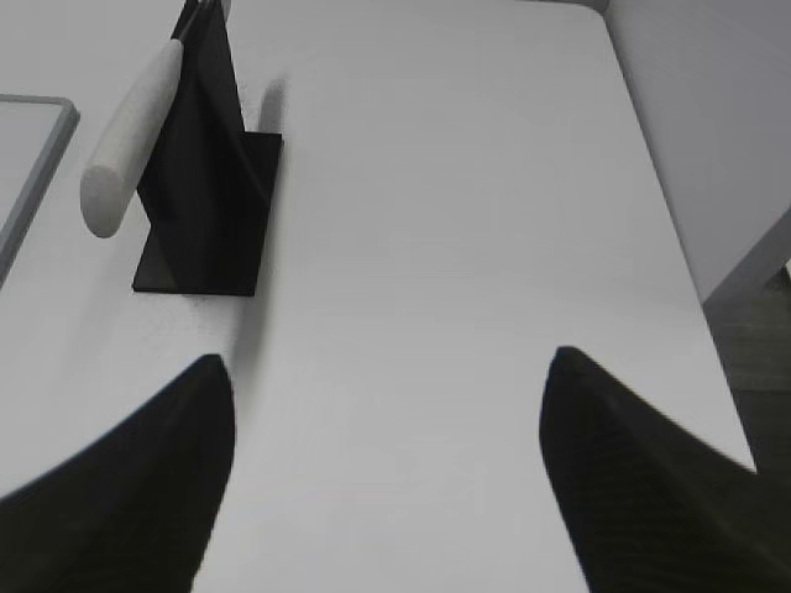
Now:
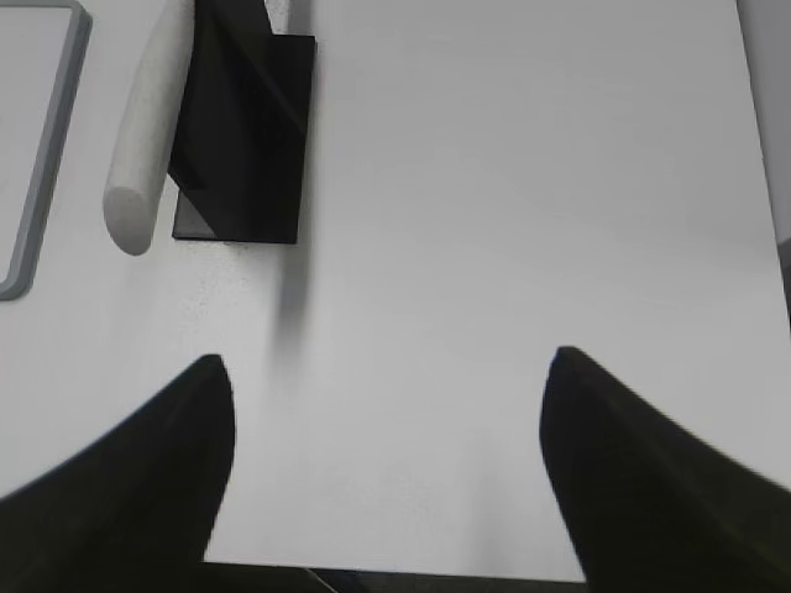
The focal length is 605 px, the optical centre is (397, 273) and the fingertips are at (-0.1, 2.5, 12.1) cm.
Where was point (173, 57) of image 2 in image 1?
[159, 88]
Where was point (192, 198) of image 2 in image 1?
[160, 235]
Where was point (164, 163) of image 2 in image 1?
[142, 161]
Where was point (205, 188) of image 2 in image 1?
[176, 221]
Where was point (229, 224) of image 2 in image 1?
[190, 272]
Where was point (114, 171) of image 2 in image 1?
[96, 154]
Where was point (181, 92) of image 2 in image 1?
[162, 118]
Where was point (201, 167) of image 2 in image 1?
[175, 199]
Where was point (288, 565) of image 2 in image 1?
out of view
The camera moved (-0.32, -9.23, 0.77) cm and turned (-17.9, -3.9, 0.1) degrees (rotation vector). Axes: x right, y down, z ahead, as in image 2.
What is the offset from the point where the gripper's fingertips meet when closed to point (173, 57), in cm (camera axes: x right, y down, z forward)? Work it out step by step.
In image 1: (159, 88)
Lens distortion: small
With the camera's turn undone = (159, 88) rotated by (17.9, 3.9, -0.1) degrees = (171, -140)
Disparity in y = -140 − 57 = -197 px
Pixels from centre = -140 − 273 = -413 px
Depth = (focal length × move down − pixels from centre × move ahead) / disparity = (605 × (-9.23) − (-413) × 0.77) / (-197) = (-5584.15 − (-318.01)) / (-197) = -5266.14 / (-197) = 26.7 cm
Right of the camera = (x − centre x) × depth / focal length = (173 − 397) × 26.7 / 605 = -9.9 cm
Down from the camera = (y − centre y) × depth / focal length = (57 − 273) × 26.7 / 605 = -9.5 cm
From the fingertips = (right, down, depth) − fingertips = (-9.9, -9.5, 26.7) − (-0.1, 2.5, 12.1) = (-9.8, -12.0, 14.6) cm
Between the fingers? no
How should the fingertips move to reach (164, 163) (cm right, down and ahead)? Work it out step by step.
In image 1: (142, 161)
Lens distortion: small
With the camera's turn undone = (142, 161) rotated by (17.9, 3.9, -0.1) degrees = (163, -47)
Disparity in y = -47 − 163 = -210 px
Pixels from centre = -47 − 273 = -320 px
Depth = (focal length × move down − pixels from centre × move ahead) / disparity = (605 × (-9.23) − (-320) × 0.77) / (-210) = (-5584.15 − (-246.4)) / (-210) = -5337.75 / (-210) = 25.4 cm
Right of the camera = (x − centre x) × depth / focal length = (164 − 397) × 25.4 / 605 = -9.8 cm
Down from the camera = (y − centre y) × depth / focal length = (163 − 273) × 25.4 / 605 = -4.6 cm
From the fingertips = (right, down, depth) − fingertips = (-9.8, -4.6, 25.4) − (-0.1, 2.5, 12.1) = (-9.7, -7.1, 13.3) cm
Between the fingers? no
